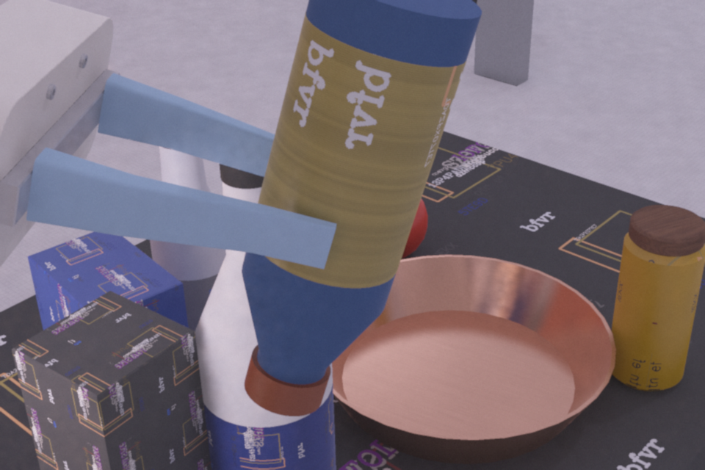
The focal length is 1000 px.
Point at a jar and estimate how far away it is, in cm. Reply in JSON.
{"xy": [657, 296], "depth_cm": 74.2}
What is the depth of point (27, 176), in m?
0.289
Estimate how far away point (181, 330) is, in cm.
53.5
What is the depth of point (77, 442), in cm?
52.4
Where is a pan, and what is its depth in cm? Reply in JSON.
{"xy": [474, 360], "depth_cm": 82.5}
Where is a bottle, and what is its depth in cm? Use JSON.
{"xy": [349, 178], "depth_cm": 30.7}
